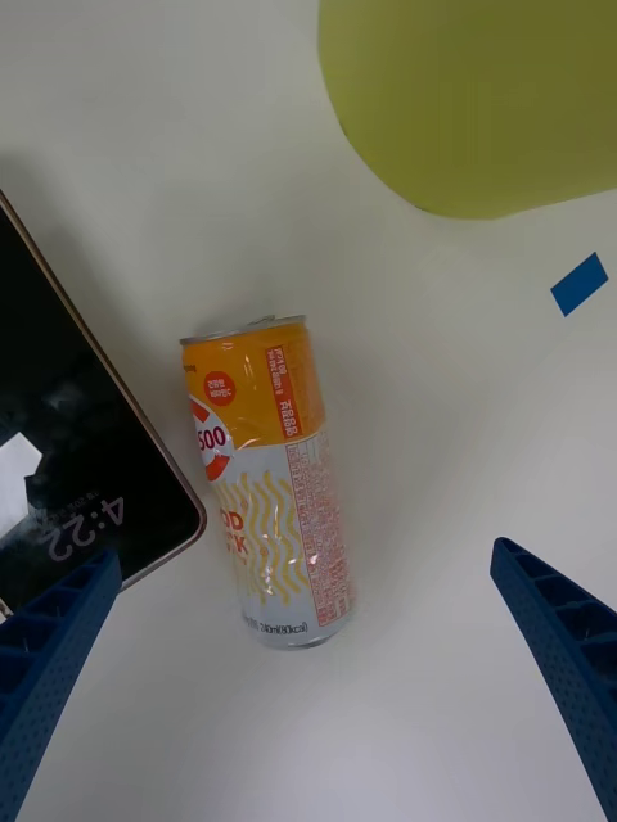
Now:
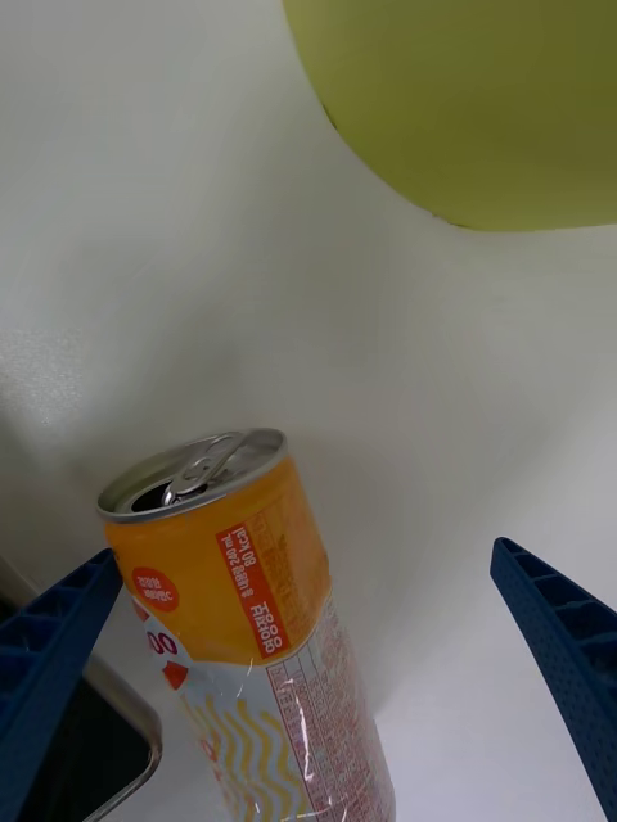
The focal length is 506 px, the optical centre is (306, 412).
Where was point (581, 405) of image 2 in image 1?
[501, 345]
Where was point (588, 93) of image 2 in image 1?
[483, 108]
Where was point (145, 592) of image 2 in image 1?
[211, 393]
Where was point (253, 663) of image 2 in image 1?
[278, 443]
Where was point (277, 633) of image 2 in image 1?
[294, 424]
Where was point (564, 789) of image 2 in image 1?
[483, 652]
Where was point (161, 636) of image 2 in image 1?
[215, 430]
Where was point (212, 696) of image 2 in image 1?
[246, 472]
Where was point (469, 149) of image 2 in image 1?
[427, 143]
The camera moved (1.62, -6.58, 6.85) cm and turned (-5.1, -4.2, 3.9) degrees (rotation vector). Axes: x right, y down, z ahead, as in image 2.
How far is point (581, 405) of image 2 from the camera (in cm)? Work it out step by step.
Same point in image 1: (501, 345)
Lens distortion: small
Corrected for the turn = (501, 345) rotated by (5.1, 4.2, -3.9) degrees = (542, 280)
Parallax in y = 280 − 405 = -125 px
Pixels from centre = 280 − 412 = -132 px
Depth = (focal length × move down − pixels from centre × move ahead) / parallax = (506 × (-6.58) − (-132) × 6.85) / (-125) = (-3329.48 − (-904.2)) / (-125) = -2425.28 / (-125) = 19.4 cm
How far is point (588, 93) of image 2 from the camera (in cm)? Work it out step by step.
Same point in image 1: (483, 108)
Lens distortion: small
Corrected for the turn = (483, 108) rotated by (5.1, 4.2, -3.9) degrees = (514, 19)
Parallax in x = 514 − 588 = -74 px
Pixels from centre = 514 − 306 = 208 px
Depth = (focal length × move right − pixels from centre × move ahead) / parallax = (506 × 1.62 − 208 × 6.85) / (-74) = (819.72 − 1424.8) / (-74) = -605.08 / (-74) = 8.2 cm
